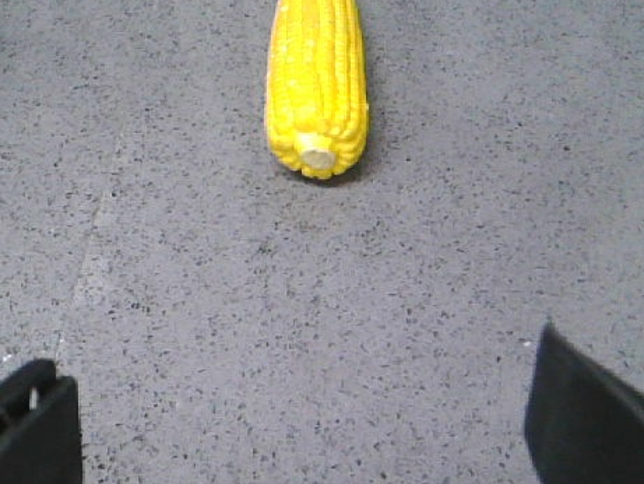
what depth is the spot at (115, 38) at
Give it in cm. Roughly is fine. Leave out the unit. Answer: 41
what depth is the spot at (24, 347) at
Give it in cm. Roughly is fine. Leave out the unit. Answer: 29
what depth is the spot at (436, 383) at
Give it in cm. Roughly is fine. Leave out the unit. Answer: 29
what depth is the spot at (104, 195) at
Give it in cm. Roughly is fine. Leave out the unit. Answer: 34
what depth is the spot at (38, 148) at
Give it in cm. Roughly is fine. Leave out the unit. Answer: 36
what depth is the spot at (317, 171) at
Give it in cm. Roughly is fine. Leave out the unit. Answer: 33
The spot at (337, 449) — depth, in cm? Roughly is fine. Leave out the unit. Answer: 27
